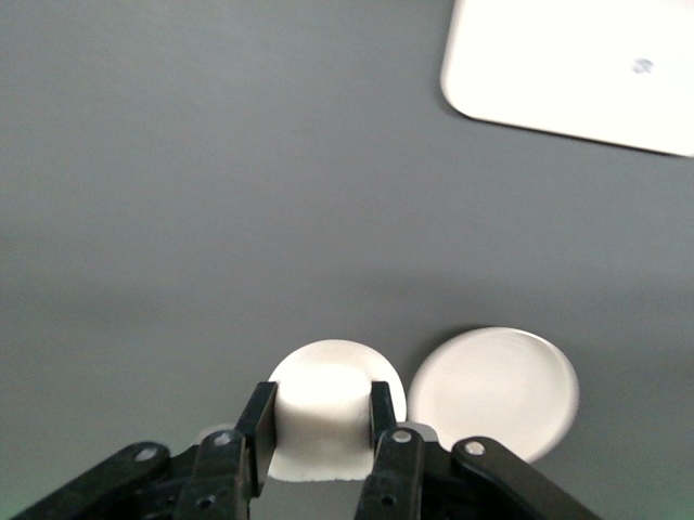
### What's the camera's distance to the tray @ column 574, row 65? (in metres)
0.425 m

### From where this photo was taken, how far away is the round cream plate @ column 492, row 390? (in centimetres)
52.3 cm

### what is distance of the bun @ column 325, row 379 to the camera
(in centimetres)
15.3 cm

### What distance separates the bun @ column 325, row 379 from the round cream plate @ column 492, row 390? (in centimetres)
43.0 cm

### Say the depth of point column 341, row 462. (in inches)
5.7 in

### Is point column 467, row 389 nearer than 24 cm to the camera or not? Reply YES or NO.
NO

